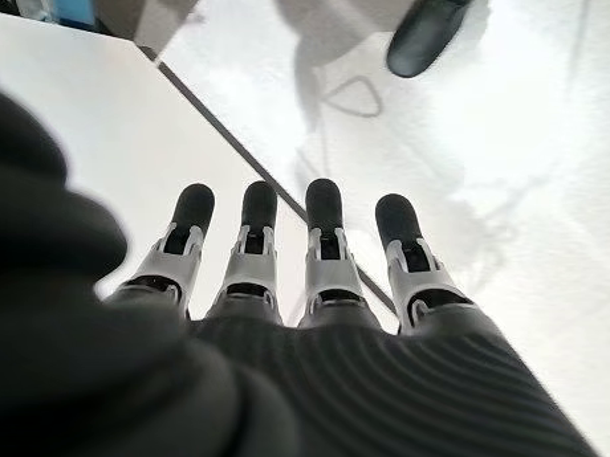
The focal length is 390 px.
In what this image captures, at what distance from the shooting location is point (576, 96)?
507 millimetres

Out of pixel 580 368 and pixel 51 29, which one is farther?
pixel 580 368

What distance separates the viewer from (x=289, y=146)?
1.969 ft

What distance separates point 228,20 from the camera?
22.48 inches

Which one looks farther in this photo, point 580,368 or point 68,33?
point 580,368

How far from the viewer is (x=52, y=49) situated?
374 mm

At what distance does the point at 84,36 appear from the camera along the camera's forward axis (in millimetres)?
438

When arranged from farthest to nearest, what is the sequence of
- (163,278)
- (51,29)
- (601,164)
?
(601,164) > (51,29) > (163,278)

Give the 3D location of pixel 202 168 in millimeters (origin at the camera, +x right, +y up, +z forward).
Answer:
(-118, 69, 441)

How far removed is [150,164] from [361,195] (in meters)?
0.327

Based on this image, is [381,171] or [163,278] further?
[381,171]

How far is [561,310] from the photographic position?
0.587 m

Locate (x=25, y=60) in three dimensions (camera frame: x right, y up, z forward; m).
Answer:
(-0.258, 0.156, 0.333)

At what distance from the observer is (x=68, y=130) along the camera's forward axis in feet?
1.039

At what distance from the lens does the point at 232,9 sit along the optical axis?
565mm

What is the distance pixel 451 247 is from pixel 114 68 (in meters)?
0.510

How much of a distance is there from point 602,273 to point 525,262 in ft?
0.286

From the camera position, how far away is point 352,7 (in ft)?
1.736

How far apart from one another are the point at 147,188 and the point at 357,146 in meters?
0.334

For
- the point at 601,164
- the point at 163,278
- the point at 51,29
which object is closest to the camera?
the point at 163,278

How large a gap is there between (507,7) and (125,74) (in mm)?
471

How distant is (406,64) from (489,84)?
4.23 inches

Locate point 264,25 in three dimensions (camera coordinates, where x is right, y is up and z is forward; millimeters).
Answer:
(-59, 299, 562)
